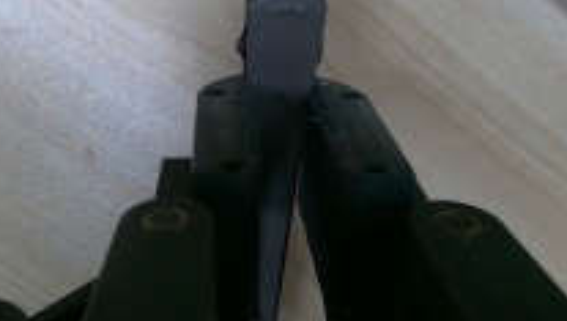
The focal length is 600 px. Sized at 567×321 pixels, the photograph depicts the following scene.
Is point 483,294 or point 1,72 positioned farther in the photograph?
point 1,72

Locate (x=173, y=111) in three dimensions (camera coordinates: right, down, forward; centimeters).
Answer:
(-2.2, -1.0, 11.9)

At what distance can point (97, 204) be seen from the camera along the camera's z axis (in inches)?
4.89

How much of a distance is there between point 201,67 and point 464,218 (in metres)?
0.062

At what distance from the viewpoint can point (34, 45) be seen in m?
0.113

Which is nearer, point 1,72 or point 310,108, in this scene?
point 310,108

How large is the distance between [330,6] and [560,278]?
0.076m

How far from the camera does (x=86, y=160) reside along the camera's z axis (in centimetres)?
12.1

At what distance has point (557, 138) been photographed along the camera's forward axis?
0.124 meters

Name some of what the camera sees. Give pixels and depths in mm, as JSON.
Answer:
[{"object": "slim grey peg", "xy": [286, 31], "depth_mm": 85}]

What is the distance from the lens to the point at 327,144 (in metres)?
0.083

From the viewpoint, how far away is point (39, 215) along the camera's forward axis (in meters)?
0.125

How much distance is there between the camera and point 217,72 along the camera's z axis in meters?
0.116

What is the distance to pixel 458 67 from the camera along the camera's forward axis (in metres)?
0.119

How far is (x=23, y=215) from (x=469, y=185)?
0.094 metres

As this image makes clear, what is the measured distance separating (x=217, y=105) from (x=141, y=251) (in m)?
0.030

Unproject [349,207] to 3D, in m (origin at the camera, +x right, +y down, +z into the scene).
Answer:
(0.008, 0.006, 0.076)

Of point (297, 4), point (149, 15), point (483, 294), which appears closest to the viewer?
point (483, 294)
